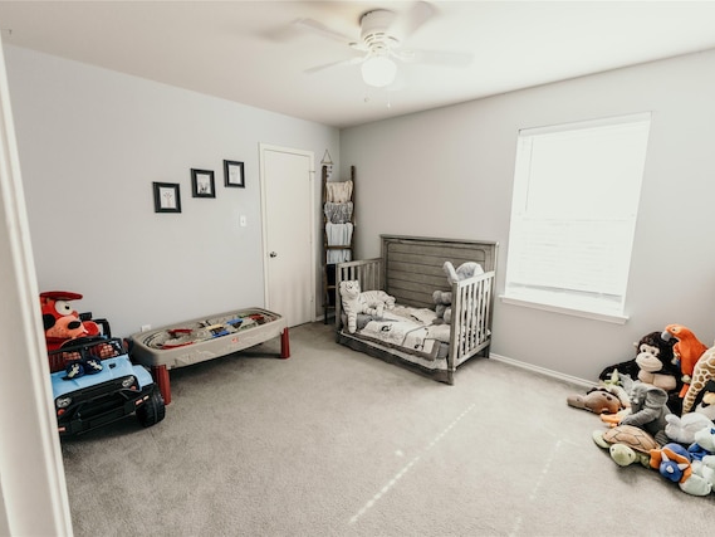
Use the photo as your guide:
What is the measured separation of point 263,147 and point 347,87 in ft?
3.90

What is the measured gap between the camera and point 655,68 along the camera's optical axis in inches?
92.1

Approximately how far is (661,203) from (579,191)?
1.73 feet

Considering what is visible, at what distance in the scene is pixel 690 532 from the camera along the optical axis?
5.10 feet

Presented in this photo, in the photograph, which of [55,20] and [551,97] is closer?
[55,20]

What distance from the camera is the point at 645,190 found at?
8.06 ft

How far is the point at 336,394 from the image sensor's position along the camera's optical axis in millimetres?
2718

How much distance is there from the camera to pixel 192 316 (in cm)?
339

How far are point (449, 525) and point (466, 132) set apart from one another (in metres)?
3.01

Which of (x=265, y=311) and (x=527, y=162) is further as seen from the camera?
(x=265, y=311)

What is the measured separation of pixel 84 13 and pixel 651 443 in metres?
3.85

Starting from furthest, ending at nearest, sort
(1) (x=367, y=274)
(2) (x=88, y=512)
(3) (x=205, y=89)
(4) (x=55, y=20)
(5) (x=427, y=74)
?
(1) (x=367, y=274)
(3) (x=205, y=89)
(5) (x=427, y=74)
(4) (x=55, y=20)
(2) (x=88, y=512)

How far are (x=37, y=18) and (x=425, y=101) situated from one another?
2694 mm

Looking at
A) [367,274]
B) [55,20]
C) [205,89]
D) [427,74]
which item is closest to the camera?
[55,20]

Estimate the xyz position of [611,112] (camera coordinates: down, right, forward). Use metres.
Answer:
(-1.12, 1.83, 2.53)

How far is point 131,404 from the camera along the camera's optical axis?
2.23 meters

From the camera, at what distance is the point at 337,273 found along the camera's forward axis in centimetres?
357

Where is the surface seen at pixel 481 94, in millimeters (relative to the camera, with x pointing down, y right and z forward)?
(-1501, 1080, 3073)

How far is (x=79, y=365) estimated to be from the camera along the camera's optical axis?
219 cm

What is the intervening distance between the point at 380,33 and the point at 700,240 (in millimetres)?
2402

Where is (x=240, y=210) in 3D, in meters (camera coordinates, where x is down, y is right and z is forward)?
(-0.58, -1.17, 3.60)

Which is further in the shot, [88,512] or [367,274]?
[367,274]

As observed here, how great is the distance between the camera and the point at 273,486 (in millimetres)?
1839
